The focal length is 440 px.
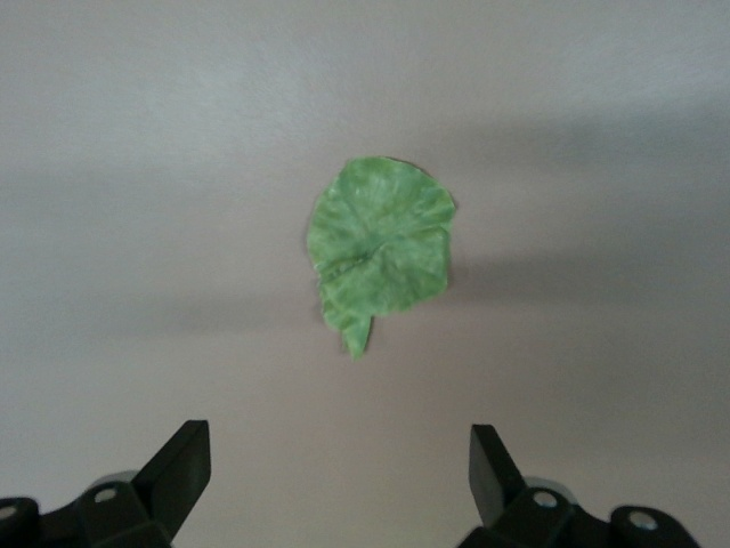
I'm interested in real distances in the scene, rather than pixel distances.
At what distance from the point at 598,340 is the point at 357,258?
19.4cm

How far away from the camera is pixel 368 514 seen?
0.404 meters

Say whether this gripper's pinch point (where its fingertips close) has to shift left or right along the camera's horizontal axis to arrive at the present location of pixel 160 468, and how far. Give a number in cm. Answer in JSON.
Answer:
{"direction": "left", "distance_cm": 4.6}

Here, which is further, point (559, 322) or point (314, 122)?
point (559, 322)

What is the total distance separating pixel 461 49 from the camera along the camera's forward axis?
0.280 metres

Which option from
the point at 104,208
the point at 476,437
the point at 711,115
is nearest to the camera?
the point at 476,437

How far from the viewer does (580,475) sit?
14.78 inches

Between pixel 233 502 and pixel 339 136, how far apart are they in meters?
0.343

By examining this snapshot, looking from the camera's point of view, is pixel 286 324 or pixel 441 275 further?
pixel 286 324

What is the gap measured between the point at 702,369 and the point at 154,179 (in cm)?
43.7

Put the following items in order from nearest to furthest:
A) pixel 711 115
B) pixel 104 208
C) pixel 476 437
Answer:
pixel 476 437
pixel 711 115
pixel 104 208

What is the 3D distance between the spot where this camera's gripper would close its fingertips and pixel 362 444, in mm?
231

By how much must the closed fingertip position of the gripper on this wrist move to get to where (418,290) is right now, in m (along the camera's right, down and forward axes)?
(0.047, -0.054, 0.164)

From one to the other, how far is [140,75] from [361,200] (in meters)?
0.171

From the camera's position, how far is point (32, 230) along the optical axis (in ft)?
1.108

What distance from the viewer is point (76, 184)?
1.064 ft

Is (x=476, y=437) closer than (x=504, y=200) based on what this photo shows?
Yes

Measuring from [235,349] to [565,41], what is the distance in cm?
32.2

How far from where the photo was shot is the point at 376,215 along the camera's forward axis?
1.017 feet

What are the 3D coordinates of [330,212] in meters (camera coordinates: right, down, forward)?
(-0.027, -0.047, 0.315)

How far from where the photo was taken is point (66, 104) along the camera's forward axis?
0.307 meters

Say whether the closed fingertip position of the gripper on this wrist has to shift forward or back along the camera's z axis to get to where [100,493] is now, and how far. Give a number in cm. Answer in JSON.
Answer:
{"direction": "back", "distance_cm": 5.9}

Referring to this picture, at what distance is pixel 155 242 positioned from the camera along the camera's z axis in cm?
33.5

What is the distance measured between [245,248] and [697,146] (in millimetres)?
318

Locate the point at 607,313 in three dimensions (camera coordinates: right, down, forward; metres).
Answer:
(0.179, 0.026, 0.329)

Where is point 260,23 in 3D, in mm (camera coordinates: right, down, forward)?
(-70, -164, 283)

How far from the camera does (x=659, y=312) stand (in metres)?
0.326
